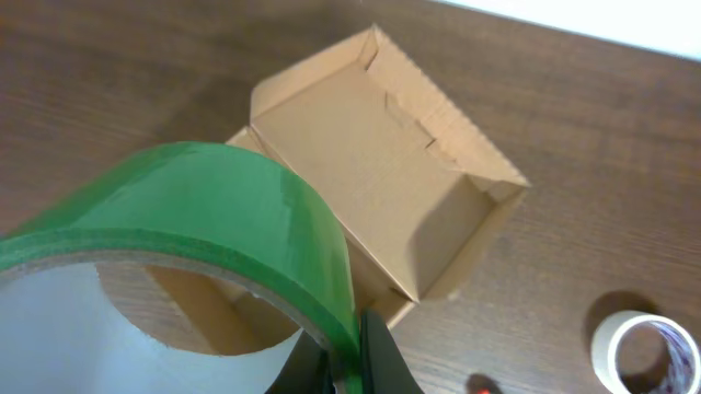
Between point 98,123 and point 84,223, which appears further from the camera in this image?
point 98,123

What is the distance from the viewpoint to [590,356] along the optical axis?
364 mm

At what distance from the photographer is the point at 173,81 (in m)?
0.396

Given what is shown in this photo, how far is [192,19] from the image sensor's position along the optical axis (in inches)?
16.02

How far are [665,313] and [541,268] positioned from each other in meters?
0.138

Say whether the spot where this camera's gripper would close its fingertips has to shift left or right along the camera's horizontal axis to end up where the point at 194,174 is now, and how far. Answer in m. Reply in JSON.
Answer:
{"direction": "left", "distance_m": 0.037}

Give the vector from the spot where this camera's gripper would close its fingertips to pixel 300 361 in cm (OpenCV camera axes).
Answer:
(-0.8, -0.4, -3.0)

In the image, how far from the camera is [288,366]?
6.4cm

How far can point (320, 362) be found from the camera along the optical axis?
6.5cm

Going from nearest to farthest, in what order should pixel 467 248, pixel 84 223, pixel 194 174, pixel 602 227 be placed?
1. pixel 84 223
2. pixel 194 174
3. pixel 467 248
4. pixel 602 227

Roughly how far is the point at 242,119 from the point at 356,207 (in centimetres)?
18.4

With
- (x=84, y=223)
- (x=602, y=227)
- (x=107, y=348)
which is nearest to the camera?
(x=84, y=223)

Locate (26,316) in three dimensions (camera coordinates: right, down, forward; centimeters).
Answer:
(-9.0, 3.4, 9.8)

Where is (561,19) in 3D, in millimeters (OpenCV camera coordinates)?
(243, -202, 400)

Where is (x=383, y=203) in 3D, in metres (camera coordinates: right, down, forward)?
(0.031, 0.006, 0.300)

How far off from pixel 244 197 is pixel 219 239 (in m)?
0.019

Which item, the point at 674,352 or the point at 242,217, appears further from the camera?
the point at 674,352

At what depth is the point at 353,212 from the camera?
288 millimetres

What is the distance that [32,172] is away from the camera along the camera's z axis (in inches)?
14.87

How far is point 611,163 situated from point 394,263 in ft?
0.969

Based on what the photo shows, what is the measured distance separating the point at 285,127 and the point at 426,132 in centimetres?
13.5

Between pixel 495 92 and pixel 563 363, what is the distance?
11.76 inches

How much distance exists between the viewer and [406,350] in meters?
0.361

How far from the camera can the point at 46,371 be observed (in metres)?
0.104

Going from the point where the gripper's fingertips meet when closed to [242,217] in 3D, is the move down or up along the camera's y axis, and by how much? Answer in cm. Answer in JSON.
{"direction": "up", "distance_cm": 3.0}

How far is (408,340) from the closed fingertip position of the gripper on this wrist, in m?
0.297

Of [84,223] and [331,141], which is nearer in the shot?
[84,223]
